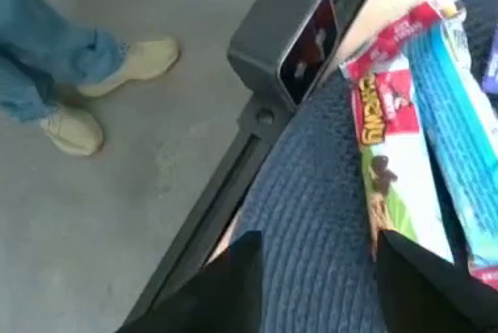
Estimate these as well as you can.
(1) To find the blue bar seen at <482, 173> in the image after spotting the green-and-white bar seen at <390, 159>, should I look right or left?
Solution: Right.
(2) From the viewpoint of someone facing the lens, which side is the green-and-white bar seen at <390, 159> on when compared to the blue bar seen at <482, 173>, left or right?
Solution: Right.
